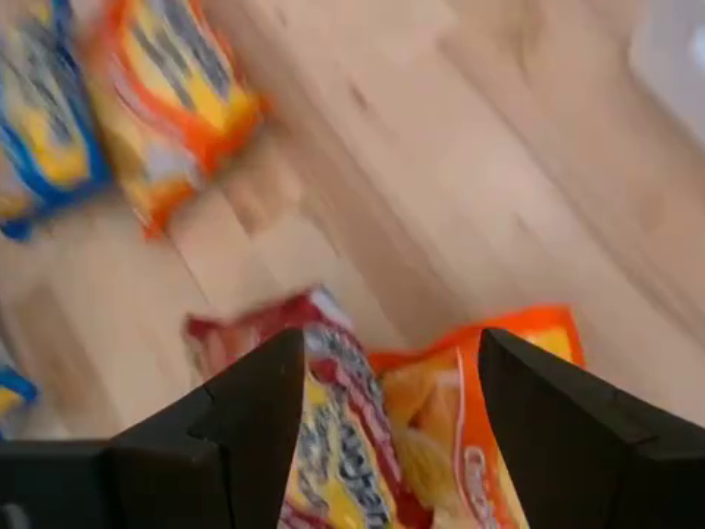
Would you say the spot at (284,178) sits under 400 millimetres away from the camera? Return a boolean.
True
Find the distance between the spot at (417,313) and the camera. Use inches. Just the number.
10.2
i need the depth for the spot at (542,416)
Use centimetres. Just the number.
7.6
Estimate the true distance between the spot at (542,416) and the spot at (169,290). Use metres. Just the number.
0.265
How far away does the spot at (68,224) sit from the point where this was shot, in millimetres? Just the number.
320
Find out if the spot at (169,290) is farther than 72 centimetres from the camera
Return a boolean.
False
